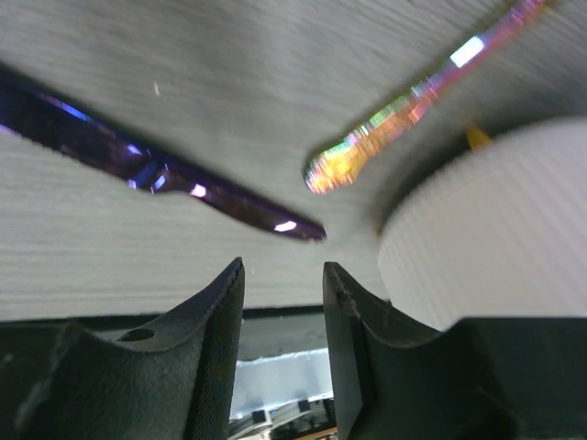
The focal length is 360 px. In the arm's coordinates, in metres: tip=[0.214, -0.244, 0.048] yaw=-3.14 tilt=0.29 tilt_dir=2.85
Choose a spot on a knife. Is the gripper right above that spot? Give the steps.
Knife: pixel (38, 115)
Spot straight below the gripper: (263, 194)
Error right in the picture ≈ -0.067 m
Error up in the picture ≈ 0.061 m
Picture right, in the arm's axes = (cos(yaw), sin(yaw)) = (cos(-3.14), sin(-3.14)) = (-1.000, -0.002)
Picture up, in the arm's axes = (-sin(yaw), cos(yaw)) = (0.002, -1.000)
Move = error right * picture right + error up * picture up = -0.067 * (-1.000, -0.002) + 0.061 * (0.002, -1.000) = (0.067, -0.061) m
Target = tip + move = (0.214, -0.244) + (0.067, -0.061) = (0.281, -0.305) m
Length of the move = sqrt(0.067^2 + (-0.061)^2) = 0.091 m
Lined up (within 0.02 m)? 0.091 >= 0.02, so no
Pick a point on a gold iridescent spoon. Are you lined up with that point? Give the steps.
Gold iridescent spoon: pixel (333, 169)
Spot straight below the gripper: (263, 194)
Error right in the picture ≈ 0.032 m
Error up in the picture ≈ 0.012 m
Picture right, in the arm's axes = (cos(yaw), sin(yaw)) = (cos(-3.14), sin(-3.14)) = (-1.000, -0.002)
Picture up, in the arm's axes = (-sin(yaw), cos(yaw)) = (0.002, -1.000)
Move = error right * picture right + error up * picture up = 0.032 * (-1.000, -0.002) + 0.012 * (0.002, -1.000) = (-0.032, -0.012) m
Target = tip + move = (0.214, -0.244) + (-0.032, -0.012) = (0.182, -0.256) m
Length of the move = sqrt((-0.032)^2 + (-0.012)^2) = 0.034 m
Lined up (within 0.02 m)? 0.034 >= 0.02, so no
